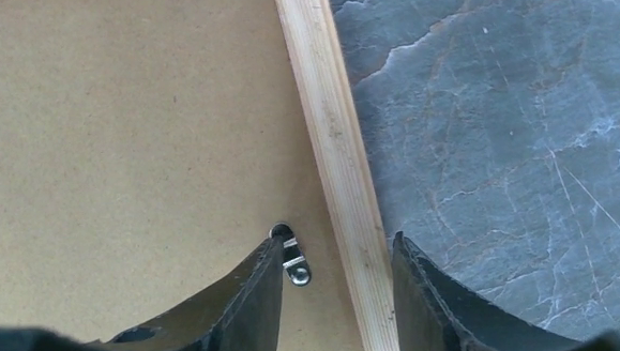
Need depth of pixel (92, 113) from the camera.
14.9 centimetres.
For this image, is the camera closer to pixel (207, 56) or not, when compared with pixel (452, 326)? (yes/no)
No.
Tell me how far into the scene pixel (76, 62) sits, measured from the camera.
14.9 centimetres.
How much distance separates the camera from pixel (524, 271)?
17.0 centimetres.
At what distance from the camera does pixel (518, 163) appear?
16.6 centimetres.
Depth to pixel (361, 153), please.
14.9 centimetres.
